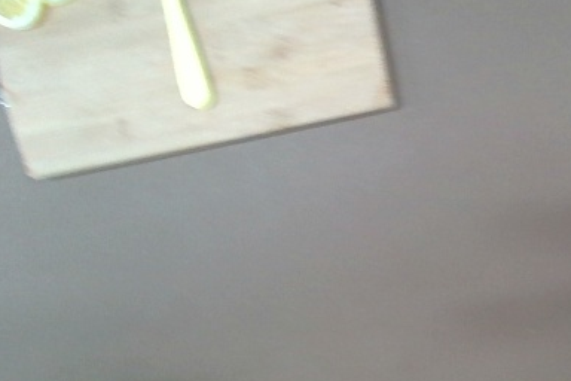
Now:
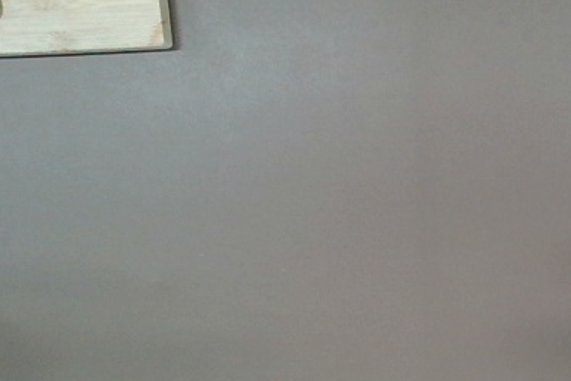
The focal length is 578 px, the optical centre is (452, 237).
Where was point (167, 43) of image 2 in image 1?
[392, 103]
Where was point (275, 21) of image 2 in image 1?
[507, 60]
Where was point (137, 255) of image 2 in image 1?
[373, 336]
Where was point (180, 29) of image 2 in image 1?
[403, 85]
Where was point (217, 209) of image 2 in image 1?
[458, 274]
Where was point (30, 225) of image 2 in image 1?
[256, 320]
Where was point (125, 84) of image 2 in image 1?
[346, 153]
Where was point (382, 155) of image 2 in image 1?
out of view
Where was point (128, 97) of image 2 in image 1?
[350, 167]
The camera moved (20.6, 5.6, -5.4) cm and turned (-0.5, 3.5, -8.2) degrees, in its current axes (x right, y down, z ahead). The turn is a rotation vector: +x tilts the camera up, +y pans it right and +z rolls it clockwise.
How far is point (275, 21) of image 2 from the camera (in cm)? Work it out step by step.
Match in image 1: (507, 60)
Lens distortion: small
Without the rotation = (507, 60) rotated by (0.5, -3.5, 8.2) degrees = (497, 63)
Shift in x = 497 - 275 = 222 px
Pixels from centre = 497 - 452 = 45 px
Depth = (focal length × move right - pixels from centre × move ahead) / shift = (578 × 20.6 - 45 × (-5.4)) / 222 = (11906.8 - (-243)) / 222 = 12149.8 / 222 = 54.7 cm
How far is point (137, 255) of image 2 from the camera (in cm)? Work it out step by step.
Match in image 1: (373, 336)
Lens distortion: small
Without the rotation = (373, 336) rotated by (0.5, -3.5, 8.2) degrees = (324, 317)
Shift in x = 324 - 137 = 187 px
Pixels from centre = 324 - 452 = -128 px
Depth = (focal length × move right - pixels from centre × move ahead) / shift = (578 × 20.6 - (-128) × (-5.4)) / 187 = (11906.8 - 691.2) / 187 = 11215.6 / 187 = 60.0 cm
